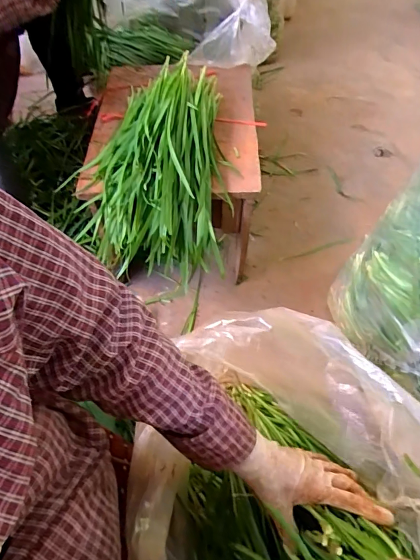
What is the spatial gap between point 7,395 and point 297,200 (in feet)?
3.042

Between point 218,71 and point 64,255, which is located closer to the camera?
point 64,255

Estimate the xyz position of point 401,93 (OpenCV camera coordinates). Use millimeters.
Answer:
(634, -619, 1347)

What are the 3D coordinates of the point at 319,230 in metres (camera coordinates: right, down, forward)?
(0.270, -0.122, 1.003)

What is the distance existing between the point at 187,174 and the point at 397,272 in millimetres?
356

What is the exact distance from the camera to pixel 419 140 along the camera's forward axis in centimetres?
117.2

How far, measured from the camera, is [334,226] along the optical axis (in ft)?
3.302

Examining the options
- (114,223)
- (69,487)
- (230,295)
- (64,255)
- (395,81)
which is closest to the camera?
(64,255)

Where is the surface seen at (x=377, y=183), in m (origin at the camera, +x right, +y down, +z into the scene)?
(0.444, -0.258, 1.081)

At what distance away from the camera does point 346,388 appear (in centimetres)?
54.2

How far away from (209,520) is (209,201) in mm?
480

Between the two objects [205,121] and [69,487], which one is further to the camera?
[205,121]

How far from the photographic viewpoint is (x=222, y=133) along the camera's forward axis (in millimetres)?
796

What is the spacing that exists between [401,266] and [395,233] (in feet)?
0.187

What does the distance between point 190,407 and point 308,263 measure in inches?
22.78

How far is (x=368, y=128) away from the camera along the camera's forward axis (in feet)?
4.088

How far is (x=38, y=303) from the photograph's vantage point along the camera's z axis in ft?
1.048

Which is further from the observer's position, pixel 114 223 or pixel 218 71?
pixel 218 71

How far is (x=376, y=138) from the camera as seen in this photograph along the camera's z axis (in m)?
1.234

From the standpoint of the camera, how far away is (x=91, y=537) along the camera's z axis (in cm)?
35.6

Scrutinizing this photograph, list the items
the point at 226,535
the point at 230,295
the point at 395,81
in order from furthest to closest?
the point at 395,81 → the point at 230,295 → the point at 226,535

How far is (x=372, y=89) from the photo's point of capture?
138.9 cm

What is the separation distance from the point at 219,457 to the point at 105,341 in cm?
18.4
